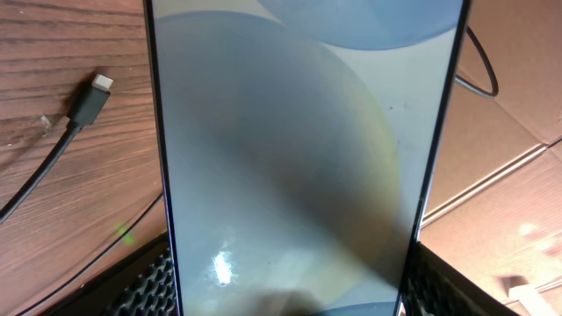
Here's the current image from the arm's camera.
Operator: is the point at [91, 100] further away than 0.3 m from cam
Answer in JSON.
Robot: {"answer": false}
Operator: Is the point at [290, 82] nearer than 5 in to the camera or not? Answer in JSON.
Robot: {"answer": true}
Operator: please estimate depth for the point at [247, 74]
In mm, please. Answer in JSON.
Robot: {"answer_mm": 71}
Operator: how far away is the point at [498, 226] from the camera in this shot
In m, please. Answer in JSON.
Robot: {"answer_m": 0.747}
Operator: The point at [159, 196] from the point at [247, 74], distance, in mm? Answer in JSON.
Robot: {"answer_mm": 319}
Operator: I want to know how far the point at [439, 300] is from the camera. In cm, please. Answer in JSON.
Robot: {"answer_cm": 7.8}
